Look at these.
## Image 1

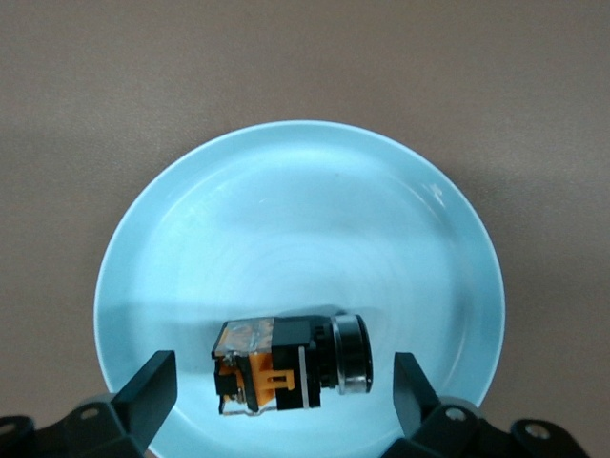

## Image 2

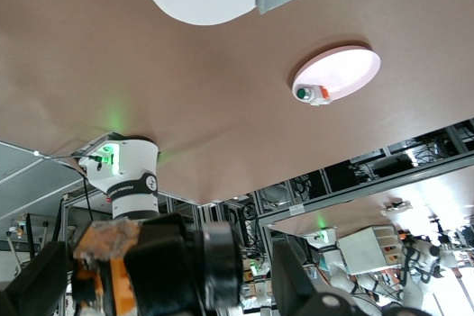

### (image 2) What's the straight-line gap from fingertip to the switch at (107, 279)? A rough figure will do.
0.04 m.

